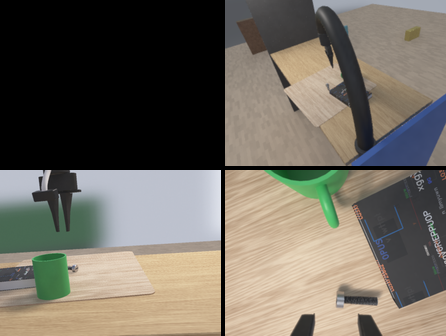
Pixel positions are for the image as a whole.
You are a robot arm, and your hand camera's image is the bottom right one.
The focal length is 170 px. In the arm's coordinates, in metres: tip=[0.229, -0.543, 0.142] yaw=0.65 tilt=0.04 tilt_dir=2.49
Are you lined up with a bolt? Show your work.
Bolt: pixel (354, 300)
Spot straight below the gripper: (337, 260)
Gap right in the picture ≈ 0.022 m
Gap up in the picture ≈ -0.050 m
Picture right, in the arm's axes = (cos(yaw), sin(yaw)) = (cos(0.65), sin(0.65)) = (0.796, 0.605)
Picture up, in the arm's axes = (-sin(yaw), cos(yaw)) = (-0.605, 0.796)
Move = gap right · picture right + gap up · picture up = 0.022 · (0.796, 0.605) + (-0.050) · (-0.605, 0.796) = (0.048, -0.026) m
Goal = tip + move = (0.229, -0.543) + (0.048, -0.026) = (0.277, -0.569) m
Distance to move = √(0.048² + (-0.026)²) = 0.055 m
Lined up (within 0.02 m)? 0.055 ≥ 0.02, so no
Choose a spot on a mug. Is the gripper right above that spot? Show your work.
Mug: pixel (313, 185)
Spot straight below the gripper: (337, 260)
Gap right in the picture ≈ -0.018 m
Gap up in the picture ≈ 0.079 m
Picture right, in the arm's axes = (cos(yaw), sin(yaw)) = (cos(0.65), sin(0.65)) = (0.796, 0.605)
Picture up, in the arm's axes = (-sin(yaw), cos(yaw)) = (-0.605, 0.796)
Move = gap right · picture right + gap up · picture up = -0.018 · (0.796, 0.605) + 0.079 · (-0.605, 0.796) = (-0.062, 0.052) m
Goal = tip + move = (0.229, -0.543) + (-0.062, 0.052) = (0.167, -0.491) m
Distance to move = √((-0.062)² + 0.052²) = 0.081 m
Lined up (within 0.02 m)? 0.081 ≥ 0.02, so no
